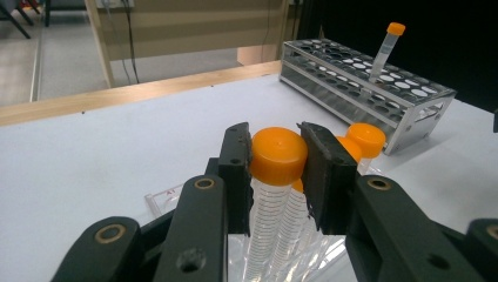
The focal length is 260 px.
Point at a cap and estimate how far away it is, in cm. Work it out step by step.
Position in the image: (363, 133)
Opposite edges: (356, 124), (379, 153)
Size in the image = sqrt((379 - 356)^2 + (153 - 124)^2) = 37 px
Actual size: about 2.1 cm
Depth = focal length * actual size / size in the image = 260 * 2.1 / 37 = 14.8 cm
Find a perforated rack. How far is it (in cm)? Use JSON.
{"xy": [402, 102], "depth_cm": 29.5}
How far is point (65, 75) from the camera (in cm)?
198.8
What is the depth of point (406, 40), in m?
1.073
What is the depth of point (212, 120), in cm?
36.0
